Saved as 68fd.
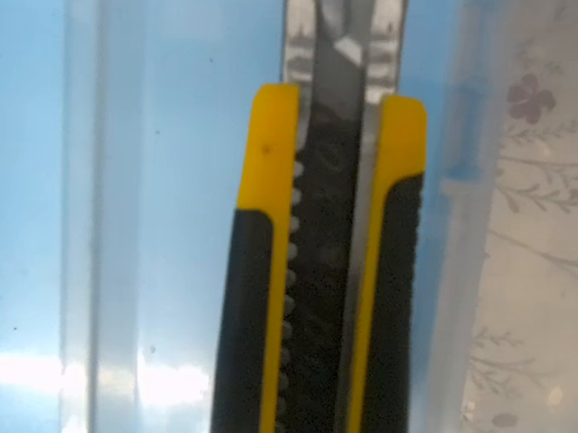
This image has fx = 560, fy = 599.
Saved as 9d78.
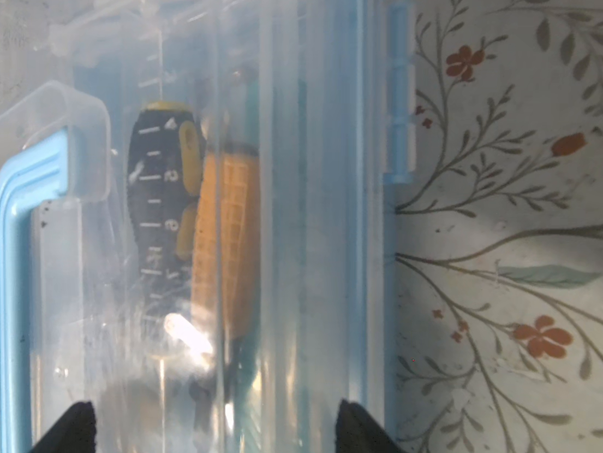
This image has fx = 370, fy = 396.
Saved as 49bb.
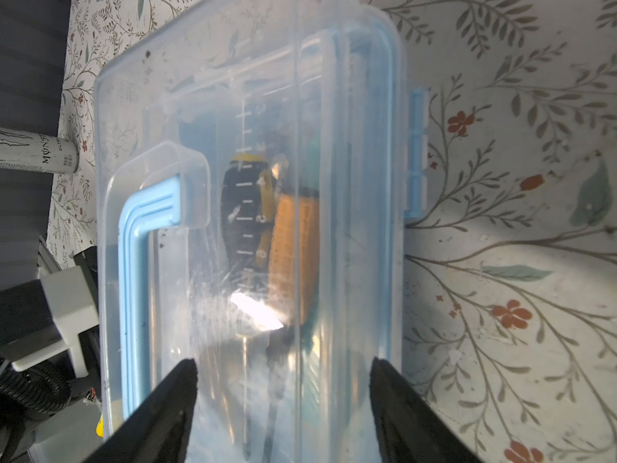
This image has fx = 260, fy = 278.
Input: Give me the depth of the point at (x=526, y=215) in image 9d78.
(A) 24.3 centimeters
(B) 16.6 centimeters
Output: (B)
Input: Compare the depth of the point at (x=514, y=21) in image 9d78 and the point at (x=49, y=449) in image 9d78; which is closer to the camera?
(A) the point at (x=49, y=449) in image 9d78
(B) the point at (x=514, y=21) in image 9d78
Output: (A)
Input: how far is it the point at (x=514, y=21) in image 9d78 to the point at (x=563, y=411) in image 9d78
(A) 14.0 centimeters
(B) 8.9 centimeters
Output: (A)
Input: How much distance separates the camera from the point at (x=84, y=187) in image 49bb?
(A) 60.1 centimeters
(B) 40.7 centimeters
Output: (B)
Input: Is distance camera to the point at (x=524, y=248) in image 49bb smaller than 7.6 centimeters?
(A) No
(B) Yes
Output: (A)
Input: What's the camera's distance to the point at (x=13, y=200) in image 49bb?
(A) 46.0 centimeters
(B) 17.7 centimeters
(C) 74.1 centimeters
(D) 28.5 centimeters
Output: (A)
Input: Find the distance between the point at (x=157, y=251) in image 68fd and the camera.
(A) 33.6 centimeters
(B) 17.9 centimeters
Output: (B)
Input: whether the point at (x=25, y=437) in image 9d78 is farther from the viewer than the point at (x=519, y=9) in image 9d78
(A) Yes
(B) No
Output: (B)
